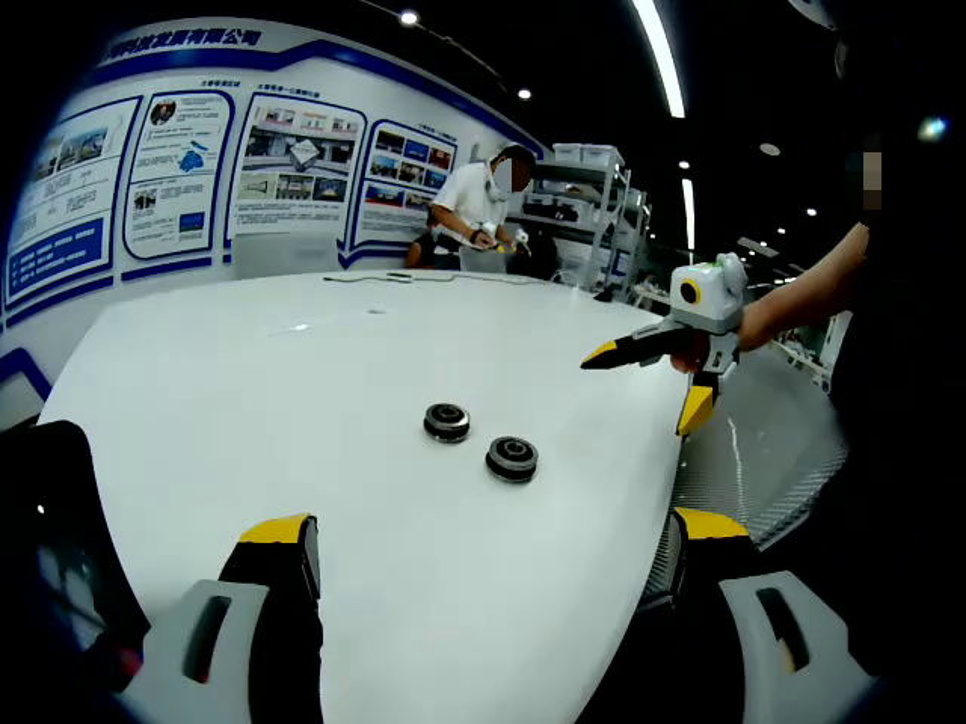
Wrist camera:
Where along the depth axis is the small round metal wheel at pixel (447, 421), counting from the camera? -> 28.5 cm
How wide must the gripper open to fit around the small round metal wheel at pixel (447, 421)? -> 4.0 cm
